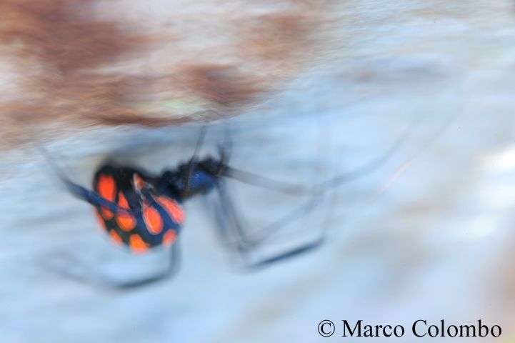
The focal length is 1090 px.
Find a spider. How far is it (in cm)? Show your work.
Pixel: (165, 196)
Opposite edges: (76, 196), (396, 148)
Size in pixels = √((396 − 76)² + (196 − 148)²) = 324 px
Real size ≈ 3.0 cm
Depth = focal length × real size / size in pixels = 1090 × 3.0 / 324 = 10.1 cm
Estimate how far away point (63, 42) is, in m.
0.094
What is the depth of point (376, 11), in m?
0.102
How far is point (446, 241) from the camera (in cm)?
9.8
